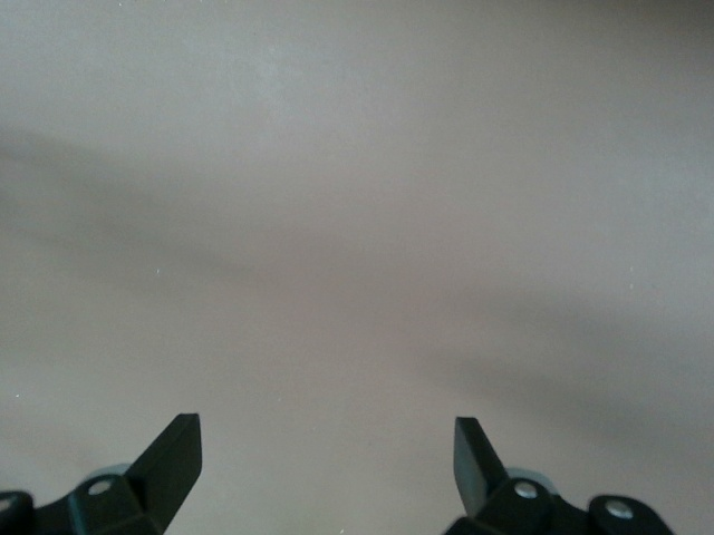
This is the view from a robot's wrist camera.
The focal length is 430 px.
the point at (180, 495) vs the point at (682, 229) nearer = point at (180, 495)
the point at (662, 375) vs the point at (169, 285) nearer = point at (662, 375)
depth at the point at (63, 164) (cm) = 53.9
